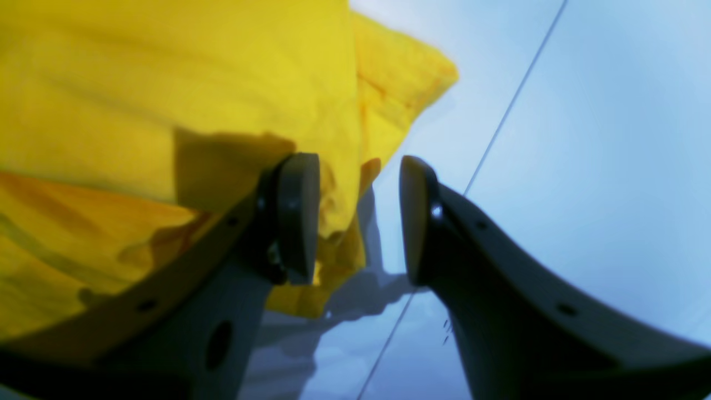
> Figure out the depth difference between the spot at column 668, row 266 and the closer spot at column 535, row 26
Approximately 54 mm
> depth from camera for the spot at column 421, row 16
Approximately 145 mm
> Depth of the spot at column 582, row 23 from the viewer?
Approximately 160 mm
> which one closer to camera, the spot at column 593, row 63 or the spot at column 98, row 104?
The spot at column 98, row 104
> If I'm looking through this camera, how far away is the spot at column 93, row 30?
Approximately 116 mm
